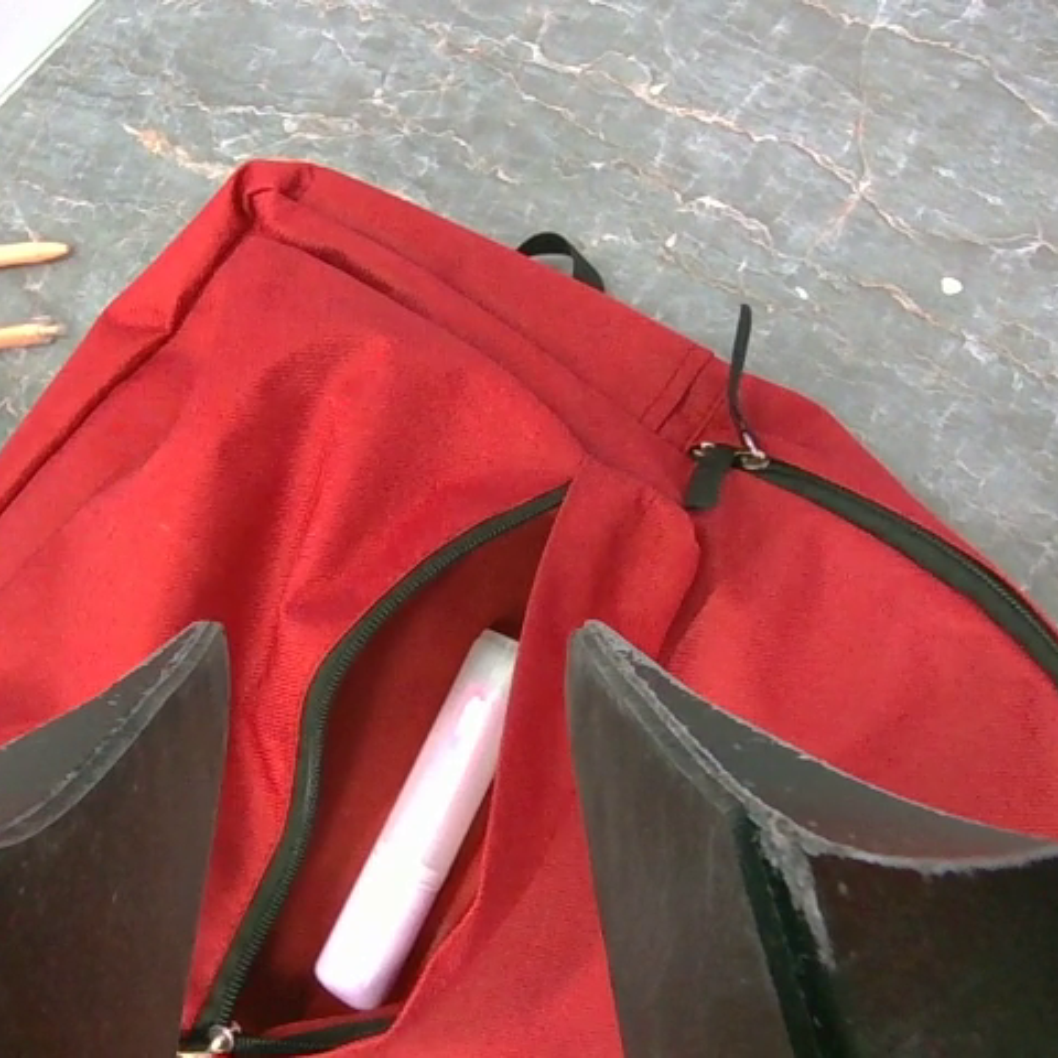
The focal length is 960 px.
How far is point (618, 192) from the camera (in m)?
0.425
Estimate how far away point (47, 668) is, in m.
0.297
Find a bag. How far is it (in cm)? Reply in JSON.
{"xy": [369, 450], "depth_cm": 28.3}
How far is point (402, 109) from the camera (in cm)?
47.2
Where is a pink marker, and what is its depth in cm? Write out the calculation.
Position in the image: (441, 794)
Opposite edges: (395, 805), (461, 837)
Apparent size = √((461 − 395)² + (837 − 805)²) = 73 px
Physical size ≈ 2.2 cm
Depth = focal length × physical size / apparent size = 960 × 2.2 / 73 = 28.9 cm
